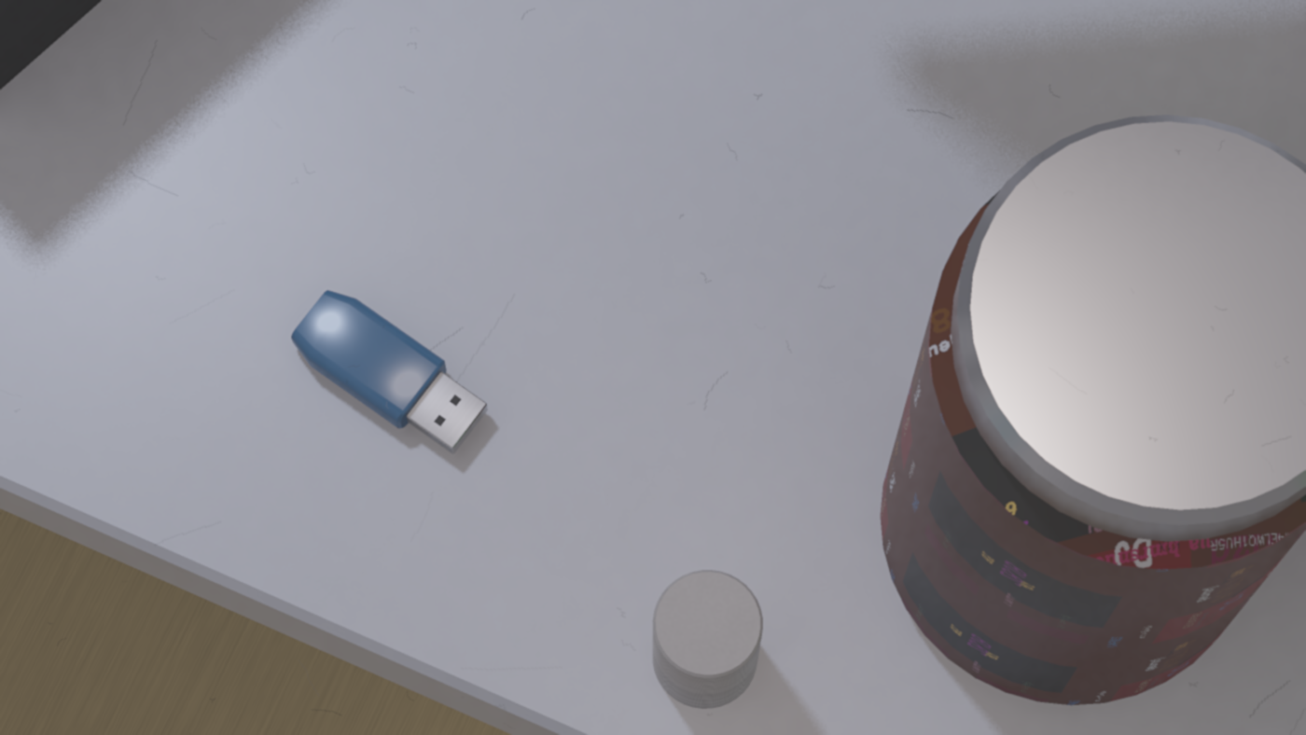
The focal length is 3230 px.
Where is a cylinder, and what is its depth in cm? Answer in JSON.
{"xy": [706, 638], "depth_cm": 62.0}
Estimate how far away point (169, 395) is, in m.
0.668
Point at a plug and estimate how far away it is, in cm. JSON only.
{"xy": [386, 369], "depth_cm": 66.0}
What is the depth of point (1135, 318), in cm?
52.3
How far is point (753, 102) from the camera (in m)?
0.687
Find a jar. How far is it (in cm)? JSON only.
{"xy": [1107, 411], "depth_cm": 51.8}
